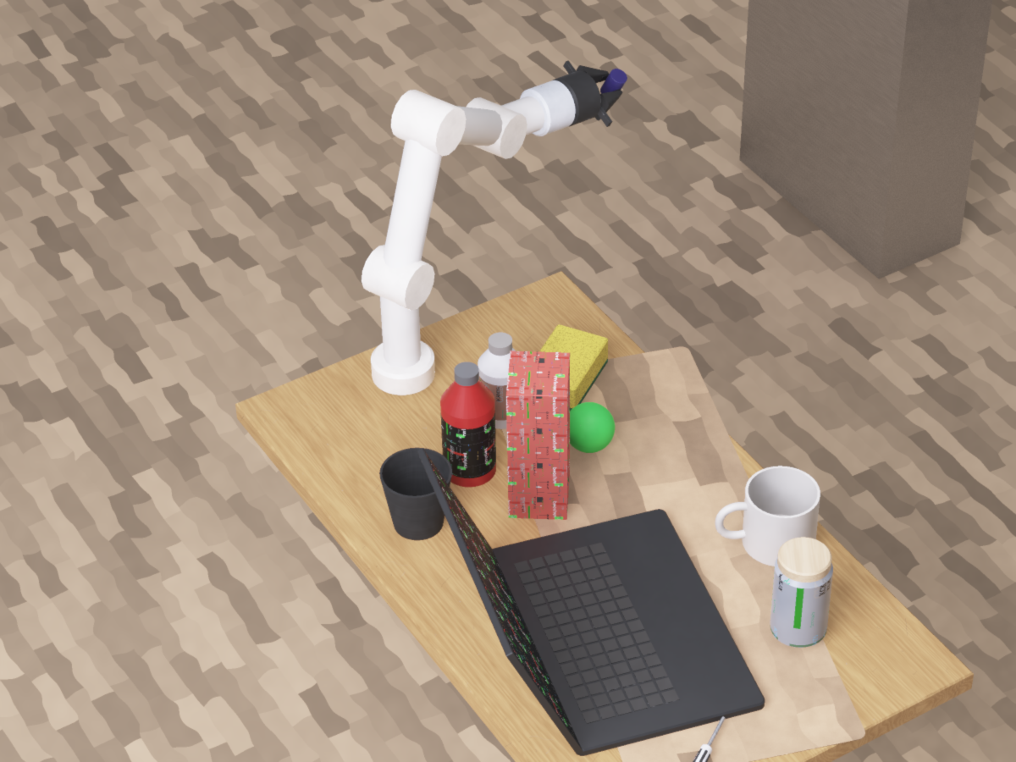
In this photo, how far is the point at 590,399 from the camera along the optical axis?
128.28 inches

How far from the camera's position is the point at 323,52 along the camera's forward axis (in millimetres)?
5141

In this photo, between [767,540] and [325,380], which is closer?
[767,540]

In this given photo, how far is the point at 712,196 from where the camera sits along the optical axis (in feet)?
15.64

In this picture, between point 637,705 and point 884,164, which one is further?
point 884,164

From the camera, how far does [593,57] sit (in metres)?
5.12

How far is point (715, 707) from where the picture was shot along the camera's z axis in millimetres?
2850

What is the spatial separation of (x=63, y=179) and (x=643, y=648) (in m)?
2.27

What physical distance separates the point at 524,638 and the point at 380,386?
54.3 centimetres

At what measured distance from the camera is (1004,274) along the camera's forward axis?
4.58 m

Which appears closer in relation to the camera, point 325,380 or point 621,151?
point 325,380

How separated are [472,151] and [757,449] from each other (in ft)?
3.21

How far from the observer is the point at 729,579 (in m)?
3.02

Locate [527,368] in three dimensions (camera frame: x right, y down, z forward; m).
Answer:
(0.023, -0.015, 2.997)

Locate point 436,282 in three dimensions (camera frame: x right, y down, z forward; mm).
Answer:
(-129, -179, 4586)

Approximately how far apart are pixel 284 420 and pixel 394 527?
24.7 centimetres

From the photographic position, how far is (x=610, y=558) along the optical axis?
3027mm
